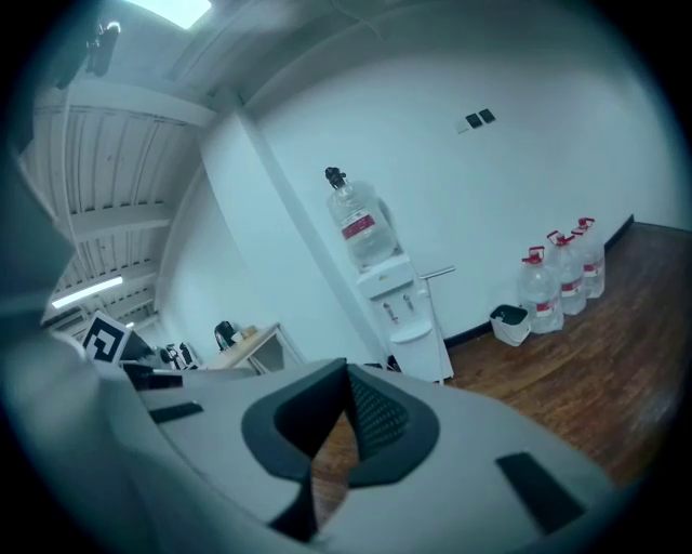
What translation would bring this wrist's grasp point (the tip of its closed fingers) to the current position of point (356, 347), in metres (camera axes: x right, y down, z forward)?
(0.081, 0.440, 0.922)

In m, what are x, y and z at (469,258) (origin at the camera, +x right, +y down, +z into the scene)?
(0.807, -0.103, 0.902)

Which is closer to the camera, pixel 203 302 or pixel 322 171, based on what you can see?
pixel 322 171

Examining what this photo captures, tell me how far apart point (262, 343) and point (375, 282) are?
1.146 metres

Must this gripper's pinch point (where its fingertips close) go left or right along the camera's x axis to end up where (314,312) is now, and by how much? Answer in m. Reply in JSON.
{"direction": "left", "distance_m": 0.198}

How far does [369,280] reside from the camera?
0.824 metres

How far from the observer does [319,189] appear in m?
1.069

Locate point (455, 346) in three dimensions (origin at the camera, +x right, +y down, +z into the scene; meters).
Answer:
(0.853, 0.563, 1.055)

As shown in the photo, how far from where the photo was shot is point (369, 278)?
82.2 cm

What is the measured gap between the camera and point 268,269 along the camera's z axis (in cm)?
106.5

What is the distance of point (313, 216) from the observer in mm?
1137

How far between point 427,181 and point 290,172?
3.190 feet

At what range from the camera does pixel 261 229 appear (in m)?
1.003

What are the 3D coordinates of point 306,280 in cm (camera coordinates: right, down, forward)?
(-24.1, 4.3, 99.9)

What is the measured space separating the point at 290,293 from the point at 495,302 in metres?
1.451

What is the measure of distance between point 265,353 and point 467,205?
2.414 metres

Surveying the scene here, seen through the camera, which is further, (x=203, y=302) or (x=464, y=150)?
(x=203, y=302)

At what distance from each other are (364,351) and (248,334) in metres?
1.335

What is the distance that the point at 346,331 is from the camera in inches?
39.95

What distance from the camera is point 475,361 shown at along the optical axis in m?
0.843

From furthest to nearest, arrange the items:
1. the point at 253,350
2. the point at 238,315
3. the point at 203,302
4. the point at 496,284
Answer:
the point at 203,302
the point at 238,315
the point at 253,350
the point at 496,284

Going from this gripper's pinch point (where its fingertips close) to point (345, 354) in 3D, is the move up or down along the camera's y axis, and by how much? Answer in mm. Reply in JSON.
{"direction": "down", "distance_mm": 509}

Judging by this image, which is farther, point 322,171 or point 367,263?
point 322,171

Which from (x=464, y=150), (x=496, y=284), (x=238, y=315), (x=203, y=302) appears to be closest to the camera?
(x=464, y=150)

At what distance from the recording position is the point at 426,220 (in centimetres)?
92.9

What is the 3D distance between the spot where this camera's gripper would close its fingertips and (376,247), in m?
0.772

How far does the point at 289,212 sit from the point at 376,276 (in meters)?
0.640
